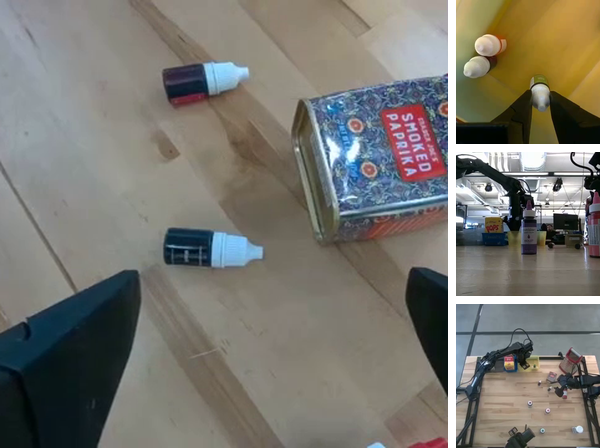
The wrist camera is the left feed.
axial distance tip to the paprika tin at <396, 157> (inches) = 3.4
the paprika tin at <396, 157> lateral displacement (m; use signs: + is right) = +0.058
